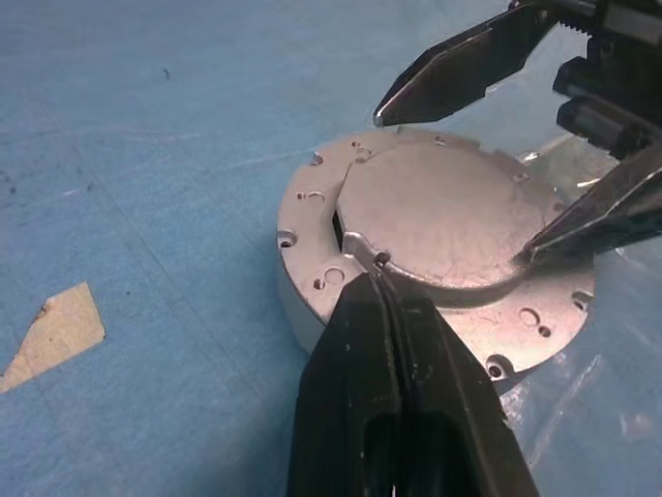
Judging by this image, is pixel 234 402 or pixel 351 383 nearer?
pixel 351 383

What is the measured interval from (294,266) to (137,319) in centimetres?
6.3

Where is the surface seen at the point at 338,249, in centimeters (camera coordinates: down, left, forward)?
(-0.1, -0.2, 11.4)

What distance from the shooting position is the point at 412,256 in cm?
10.6

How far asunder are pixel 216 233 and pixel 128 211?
0.122 ft

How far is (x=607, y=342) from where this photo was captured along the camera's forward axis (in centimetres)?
15.2

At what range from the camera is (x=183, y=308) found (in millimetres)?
140

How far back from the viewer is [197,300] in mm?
142

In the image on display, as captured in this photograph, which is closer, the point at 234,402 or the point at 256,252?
the point at 234,402

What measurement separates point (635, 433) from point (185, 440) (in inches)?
5.59

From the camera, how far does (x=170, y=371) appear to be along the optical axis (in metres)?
0.126

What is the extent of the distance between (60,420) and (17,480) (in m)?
0.016

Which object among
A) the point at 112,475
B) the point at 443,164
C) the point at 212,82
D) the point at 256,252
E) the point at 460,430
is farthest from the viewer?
the point at 212,82

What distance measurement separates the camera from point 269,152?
19.5 cm

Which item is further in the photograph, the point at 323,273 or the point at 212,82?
the point at 212,82

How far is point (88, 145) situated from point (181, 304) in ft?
0.328

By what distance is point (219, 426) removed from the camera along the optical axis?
118 millimetres

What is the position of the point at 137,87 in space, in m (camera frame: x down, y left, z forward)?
(-0.090, 0.105, 0.218)

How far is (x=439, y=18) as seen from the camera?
33.6 centimetres

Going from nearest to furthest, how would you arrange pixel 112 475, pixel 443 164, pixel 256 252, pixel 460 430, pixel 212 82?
pixel 460 430
pixel 112 475
pixel 443 164
pixel 256 252
pixel 212 82

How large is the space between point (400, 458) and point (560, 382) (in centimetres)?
10.5

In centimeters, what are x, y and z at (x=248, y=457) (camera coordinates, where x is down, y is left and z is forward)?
(5.7, 2.3, 11.3)

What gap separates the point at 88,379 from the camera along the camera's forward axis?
121mm
